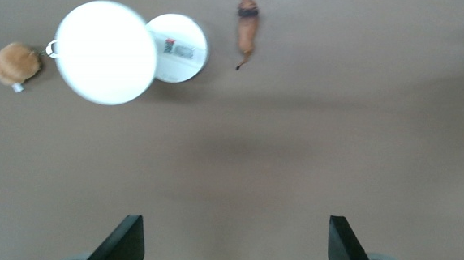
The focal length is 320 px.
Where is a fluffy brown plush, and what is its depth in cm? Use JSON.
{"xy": [17, 62], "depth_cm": 53.9}
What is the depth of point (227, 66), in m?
0.579
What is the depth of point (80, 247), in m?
0.672
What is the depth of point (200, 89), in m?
0.589
